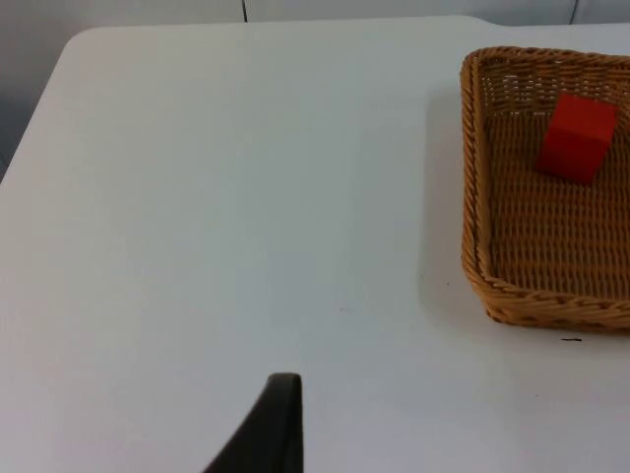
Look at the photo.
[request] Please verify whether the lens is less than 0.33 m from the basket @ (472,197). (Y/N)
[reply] N
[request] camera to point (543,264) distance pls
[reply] 46.9 cm
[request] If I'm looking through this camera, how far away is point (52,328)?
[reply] 46.1 cm
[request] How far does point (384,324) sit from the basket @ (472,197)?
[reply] 11.5 cm
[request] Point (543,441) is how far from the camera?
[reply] 39.7 cm
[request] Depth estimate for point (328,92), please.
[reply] 63.9 cm
